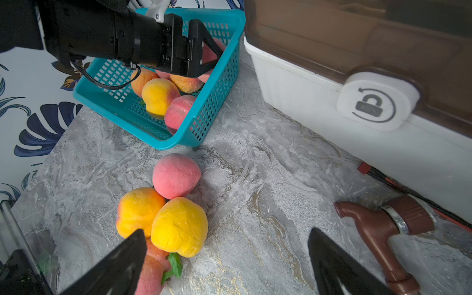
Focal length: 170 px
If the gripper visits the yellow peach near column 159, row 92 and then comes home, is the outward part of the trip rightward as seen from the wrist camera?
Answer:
no
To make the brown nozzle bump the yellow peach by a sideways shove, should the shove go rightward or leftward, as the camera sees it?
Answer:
leftward
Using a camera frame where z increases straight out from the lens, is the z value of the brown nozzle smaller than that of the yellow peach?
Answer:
yes
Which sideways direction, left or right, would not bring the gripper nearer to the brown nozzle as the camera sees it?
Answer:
left
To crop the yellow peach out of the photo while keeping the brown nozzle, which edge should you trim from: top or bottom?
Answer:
top
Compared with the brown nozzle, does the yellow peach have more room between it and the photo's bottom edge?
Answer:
yes
